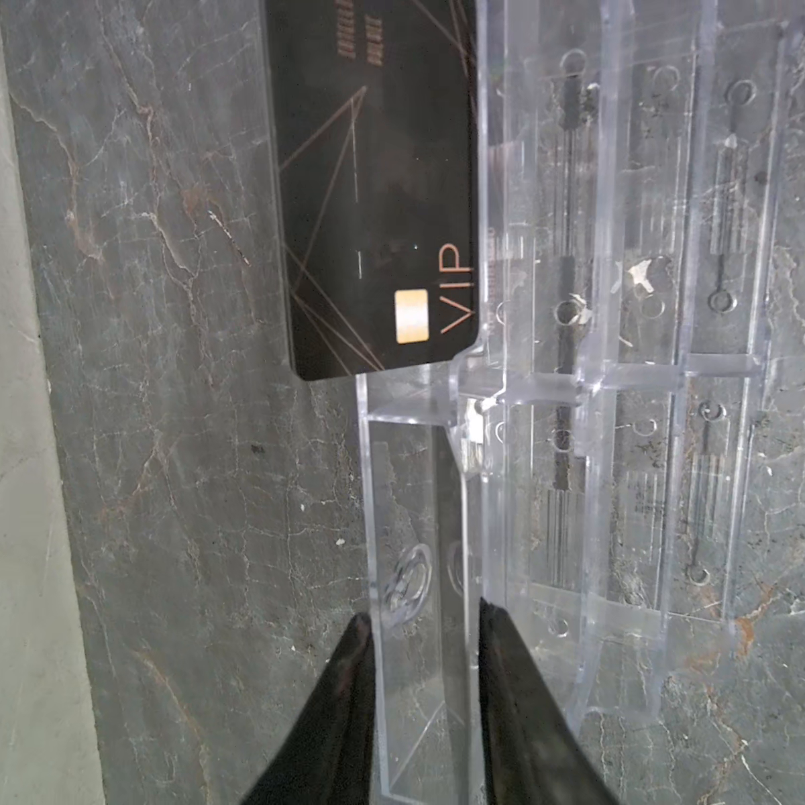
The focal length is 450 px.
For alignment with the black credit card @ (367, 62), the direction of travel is left.
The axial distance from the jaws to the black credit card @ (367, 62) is 4.5 centimetres.
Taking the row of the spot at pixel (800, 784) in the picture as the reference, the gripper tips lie above it.
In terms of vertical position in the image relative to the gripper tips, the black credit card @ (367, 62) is further up.
